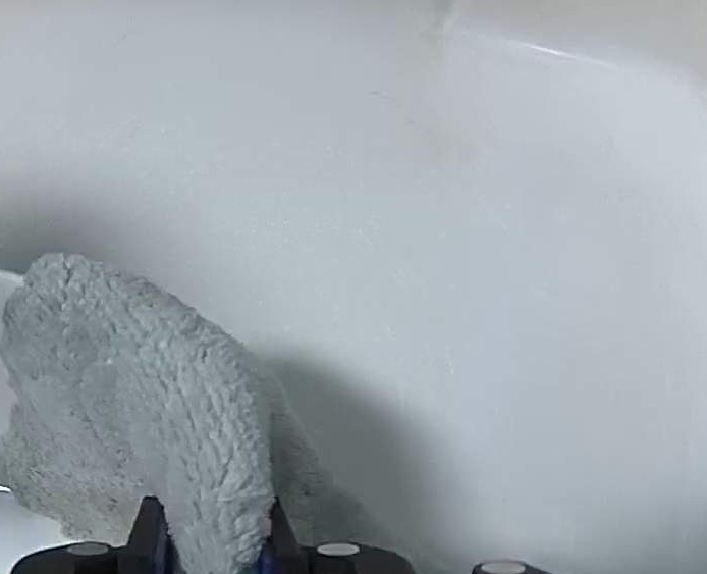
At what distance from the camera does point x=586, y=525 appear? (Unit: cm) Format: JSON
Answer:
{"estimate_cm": 21.9}
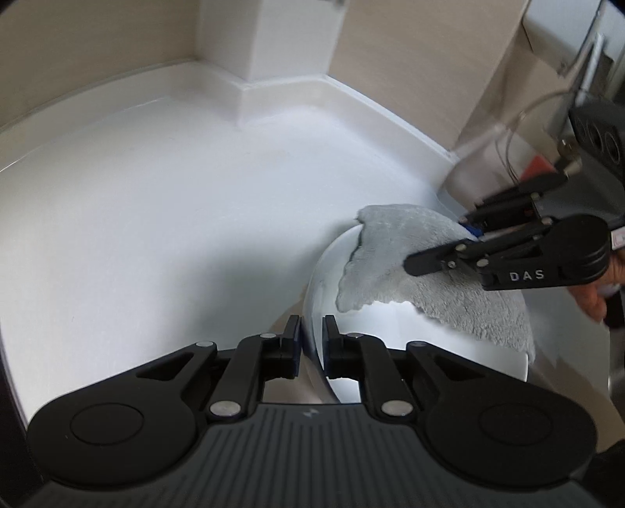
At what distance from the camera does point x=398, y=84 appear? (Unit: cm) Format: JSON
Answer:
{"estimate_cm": 32.3}
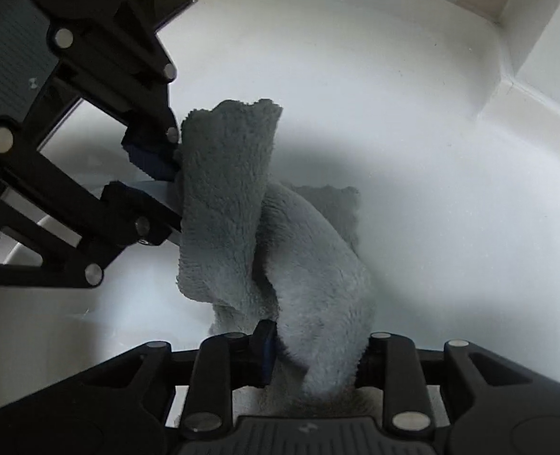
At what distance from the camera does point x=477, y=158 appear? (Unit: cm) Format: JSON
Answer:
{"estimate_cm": 26.9}
